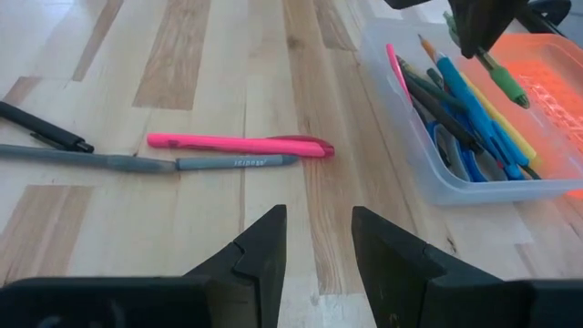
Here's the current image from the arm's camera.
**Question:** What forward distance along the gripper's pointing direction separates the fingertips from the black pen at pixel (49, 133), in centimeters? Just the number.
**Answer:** 9.6

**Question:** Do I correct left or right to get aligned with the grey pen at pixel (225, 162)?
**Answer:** left

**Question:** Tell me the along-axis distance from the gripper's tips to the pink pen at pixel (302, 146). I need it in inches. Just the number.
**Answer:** 4.9

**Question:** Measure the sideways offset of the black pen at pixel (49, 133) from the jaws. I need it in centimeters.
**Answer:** 17.3 to the left

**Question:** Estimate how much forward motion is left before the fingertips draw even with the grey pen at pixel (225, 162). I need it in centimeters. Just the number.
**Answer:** 10.3

